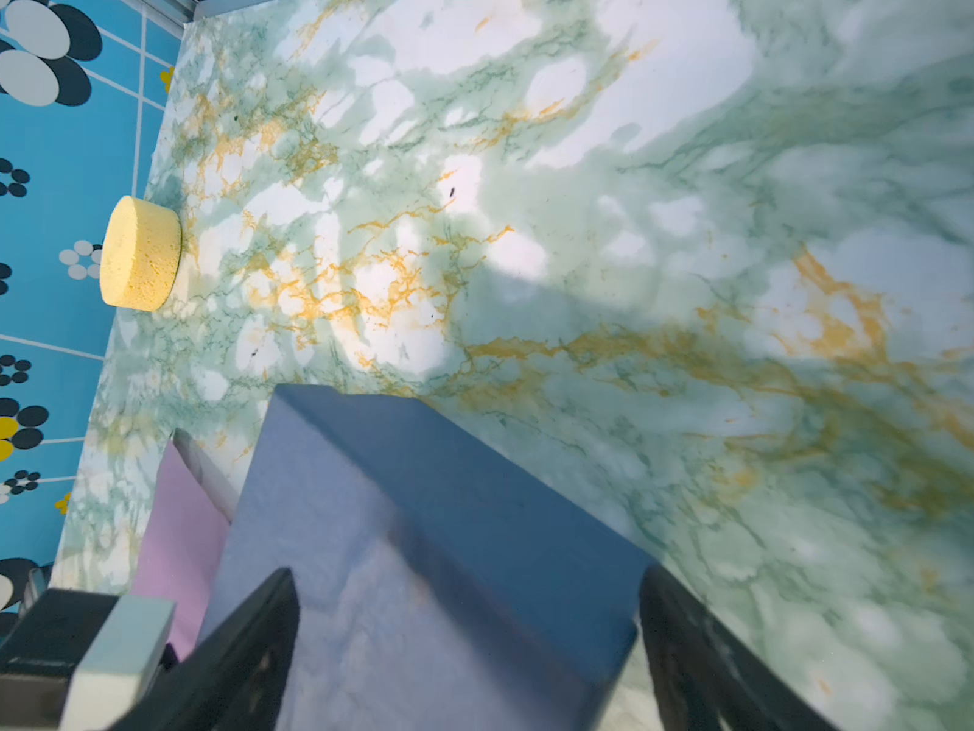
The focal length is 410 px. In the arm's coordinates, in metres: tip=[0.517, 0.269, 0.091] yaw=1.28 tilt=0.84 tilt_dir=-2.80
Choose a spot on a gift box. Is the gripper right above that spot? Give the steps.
Gift box: at (418, 538)
Where the gripper would land: (462, 587)
Offset right in the picture ≈ -0.013 m
Offset up in the picture ≈ 0.009 m
Picture right, in the arm's axes = (cos(yaw), sin(yaw)) = (cos(1.28), sin(1.28)) = (0.287, 0.958)
Picture up, in the arm's axes = (-sin(yaw), cos(yaw)) = (-0.958, 0.287)
Move = offset right × picture right + offset up × picture up = -0.013 × (0.287, 0.958) + 0.009 × (-0.958, 0.287) = (-0.012, -0.010) m
Goal = tip + move = (0.517, 0.269) + (-0.012, -0.010) = (0.505, 0.259) m
Distance to move = √((-0.012)² + (-0.010)²) = 0.016 m
Lined up (within 0.02 m)? 0.016 < 0.02, so yes
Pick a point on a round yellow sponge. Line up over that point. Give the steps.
Round yellow sponge: at (140, 253)
Where the gripper would land: (462, 587)
Offset right in the picture ≈ -0.380 m
Offset up in the picture ≈ 0.182 m
Picture right, in the arm's axes = (cos(yaw), sin(yaw)) = (cos(1.28), sin(1.28)) = (0.287, 0.958)
Picture up, in the arm's axes = (-sin(yaw), cos(yaw)) = (-0.958, 0.287)
Move = offset right × picture right + offset up × picture up = -0.380 × (0.287, 0.958) + 0.182 × (-0.958, 0.287) = (-0.283, -0.312) m
Goal = tip + move = (0.517, 0.269) + (-0.283, -0.312) = (0.234, -0.043) m
Distance to move = √((-0.283)² + (-0.312)²) = 0.421 m
Lined up already (within 0.02 m)? 0.421 ≥ 0.02, so no
